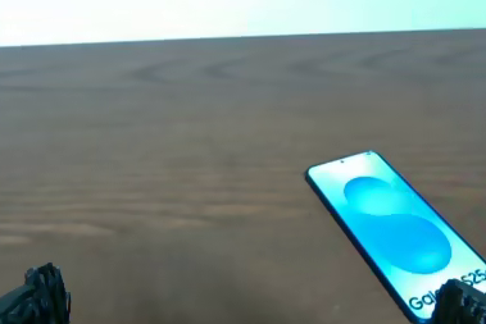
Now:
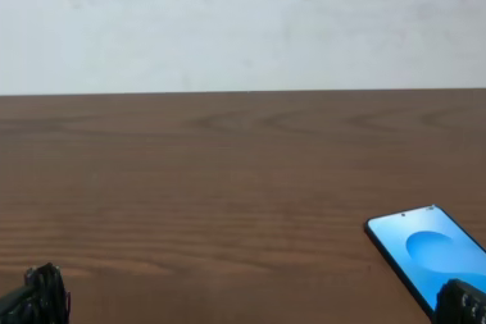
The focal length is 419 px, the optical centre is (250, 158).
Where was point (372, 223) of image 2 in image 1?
[312, 171]
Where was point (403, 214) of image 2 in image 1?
[342, 161]
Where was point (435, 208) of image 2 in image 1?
[372, 153]
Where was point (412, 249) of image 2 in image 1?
[349, 194]
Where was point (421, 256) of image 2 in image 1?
[358, 201]
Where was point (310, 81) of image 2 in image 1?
[252, 26]
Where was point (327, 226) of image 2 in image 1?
[269, 176]
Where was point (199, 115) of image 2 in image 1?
[136, 66]
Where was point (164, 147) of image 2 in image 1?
[101, 102]
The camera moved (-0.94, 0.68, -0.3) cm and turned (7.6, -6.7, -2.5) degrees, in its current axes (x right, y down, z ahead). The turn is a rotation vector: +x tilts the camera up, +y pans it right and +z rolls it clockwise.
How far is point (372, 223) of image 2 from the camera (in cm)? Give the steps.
In image 1: (312, 171)
Lens distortion: small
With the camera's turn undone = (312, 171) rotated by (-7.6, 6.7, 2.5) degrees = (363, 232)
Parallax in x = 363 - 372 = -9 px, too small to triangulate
Depth by eye: about 35.7 cm
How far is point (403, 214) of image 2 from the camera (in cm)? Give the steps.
In image 1: (342, 161)
Lens distortion: small
With the camera's turn undone = (342, 161) rotated by (-7.6, 6.7, 2.5) degrees = (395, 223)
Parallax in y = 223 - 214 = 9 px, too small to triangulate
Depth by eye: about 36.5 cm
